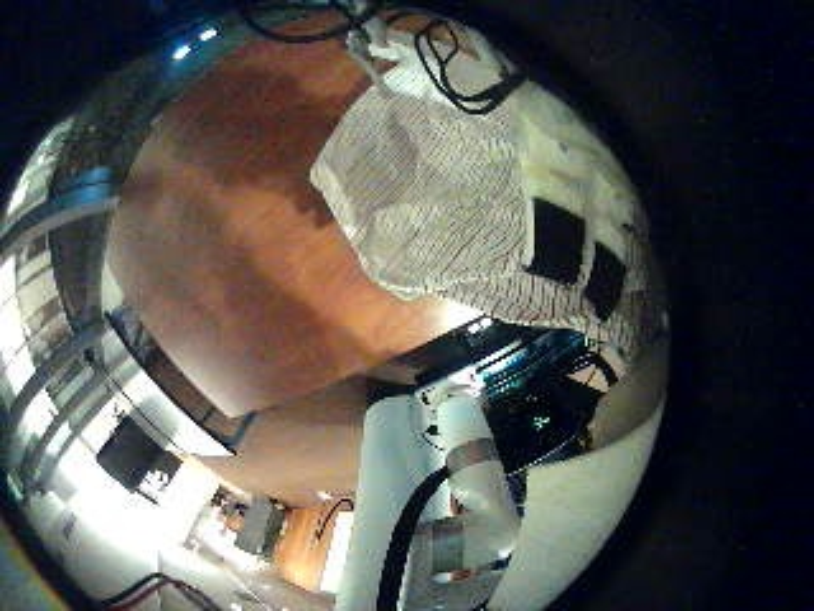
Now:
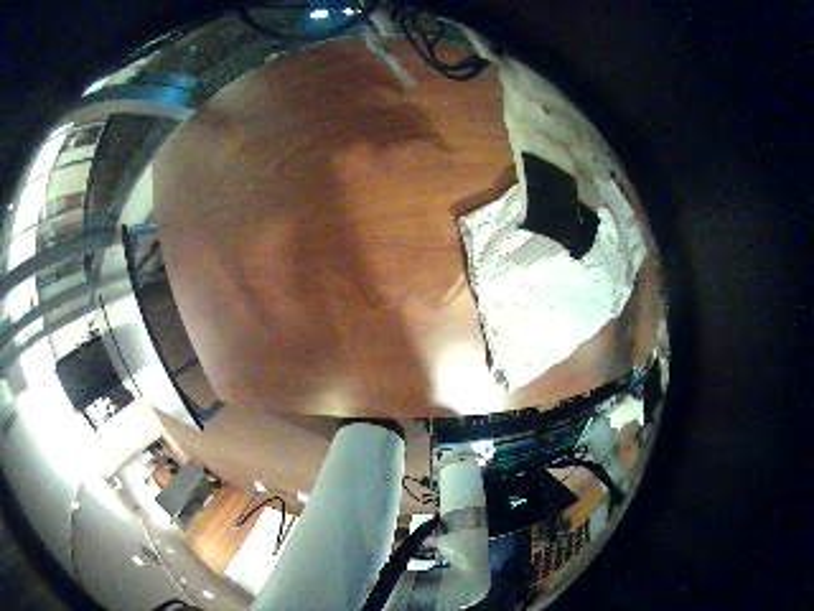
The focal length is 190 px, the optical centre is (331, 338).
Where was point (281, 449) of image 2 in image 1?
[325, 452]
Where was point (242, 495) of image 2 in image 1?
[312, 510]
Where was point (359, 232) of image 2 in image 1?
[245, 249]
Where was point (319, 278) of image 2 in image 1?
[239, 292]
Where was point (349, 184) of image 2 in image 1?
[225, 220]
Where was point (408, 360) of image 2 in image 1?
[326, 322]
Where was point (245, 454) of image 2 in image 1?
[297, 469]
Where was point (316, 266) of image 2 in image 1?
[233, 284]
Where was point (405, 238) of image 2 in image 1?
[273, 236]
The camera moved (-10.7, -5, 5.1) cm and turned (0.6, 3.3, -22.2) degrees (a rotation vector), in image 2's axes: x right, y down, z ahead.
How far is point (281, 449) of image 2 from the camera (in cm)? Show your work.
Match in image 1: (325, 452)
Lens distortion: too large to triangulate
Depth: about 182.7 cm
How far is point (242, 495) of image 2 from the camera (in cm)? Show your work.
Match in image 1: (312, 510)
Lens distortion: too large to triangulate
Depth: about 348.2 cm
